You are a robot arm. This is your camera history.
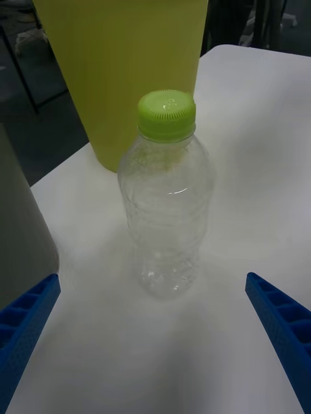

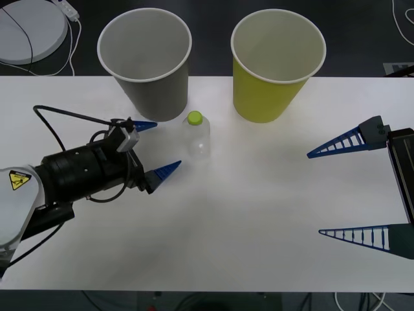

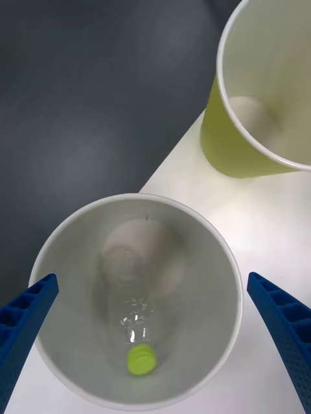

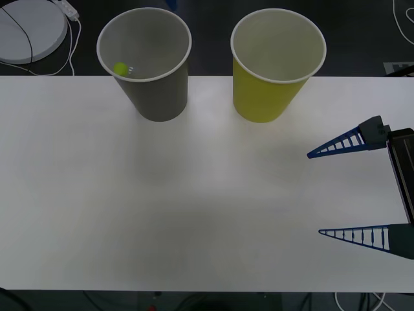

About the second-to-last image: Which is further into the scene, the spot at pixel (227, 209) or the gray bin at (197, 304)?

The spot at pixel (227, 209), I'd say.

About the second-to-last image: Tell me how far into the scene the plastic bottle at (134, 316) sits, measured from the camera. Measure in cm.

Approximately 39.5 cm.

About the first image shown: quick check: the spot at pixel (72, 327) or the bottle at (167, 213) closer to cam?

The bottle at (167, 213), by the look of it.

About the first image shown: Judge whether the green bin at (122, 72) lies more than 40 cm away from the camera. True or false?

false

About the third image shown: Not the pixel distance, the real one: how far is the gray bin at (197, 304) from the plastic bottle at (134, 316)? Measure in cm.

Best guess: 11.7 cm.

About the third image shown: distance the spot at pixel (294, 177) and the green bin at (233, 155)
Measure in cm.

It's about 22.5 cm.

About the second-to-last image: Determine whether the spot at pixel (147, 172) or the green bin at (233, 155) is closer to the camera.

The green bin at (233, 155) is closest.

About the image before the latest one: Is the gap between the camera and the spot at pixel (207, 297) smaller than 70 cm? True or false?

true

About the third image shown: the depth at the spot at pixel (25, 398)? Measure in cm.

44.6 cm, roughly.

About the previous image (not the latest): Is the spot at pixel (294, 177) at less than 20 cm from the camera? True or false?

false

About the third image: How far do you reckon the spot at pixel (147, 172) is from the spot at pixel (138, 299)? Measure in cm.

Best guess: 22.7 cm.

